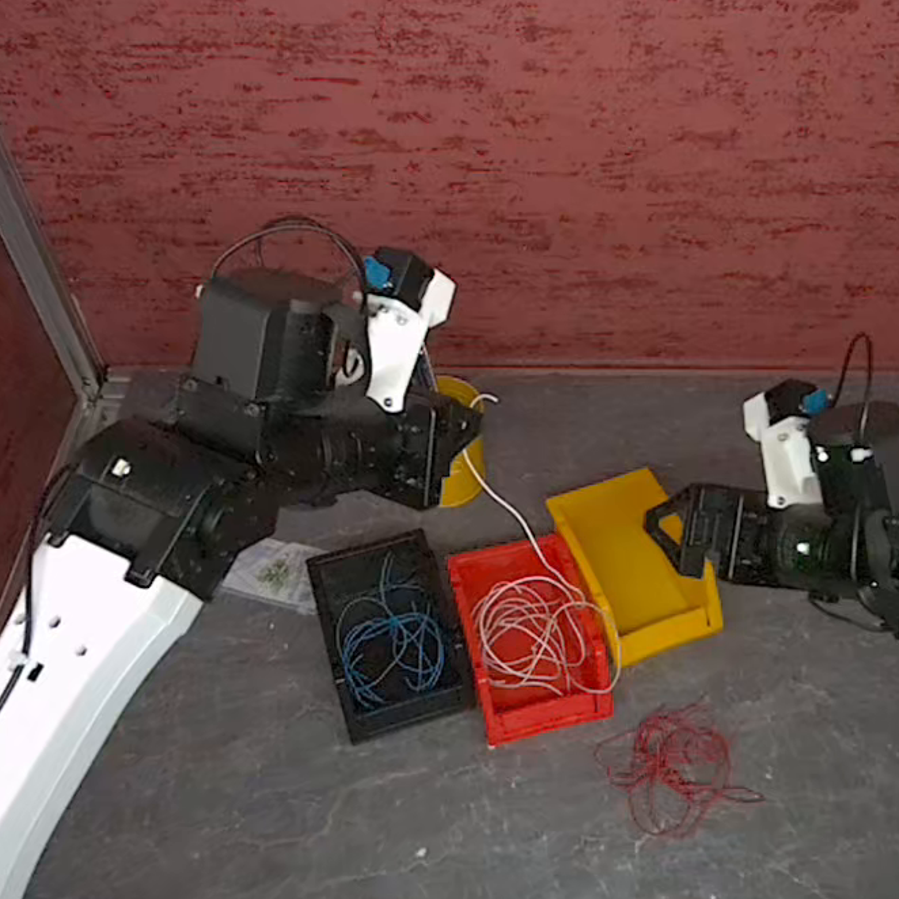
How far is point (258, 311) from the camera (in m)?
0.464
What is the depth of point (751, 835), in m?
0.876
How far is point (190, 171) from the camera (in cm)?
105.0
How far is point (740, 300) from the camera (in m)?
1.189
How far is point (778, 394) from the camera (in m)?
0.707
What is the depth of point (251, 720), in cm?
94.6
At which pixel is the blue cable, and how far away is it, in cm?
(405, 651), 95.0 cm
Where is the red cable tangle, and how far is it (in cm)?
(670, 767), 91.5 cm
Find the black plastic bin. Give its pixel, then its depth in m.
(393, 621), 0.977 m
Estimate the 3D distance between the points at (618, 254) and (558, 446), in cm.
23.2
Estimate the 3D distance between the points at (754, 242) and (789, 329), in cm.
15.4
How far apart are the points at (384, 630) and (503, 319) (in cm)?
42.9
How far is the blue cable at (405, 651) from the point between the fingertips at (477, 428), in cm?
35.2
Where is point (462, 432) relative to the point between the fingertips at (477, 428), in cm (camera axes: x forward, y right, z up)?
-0.9, -1.0, -0.3
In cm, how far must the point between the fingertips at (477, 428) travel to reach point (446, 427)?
10.2
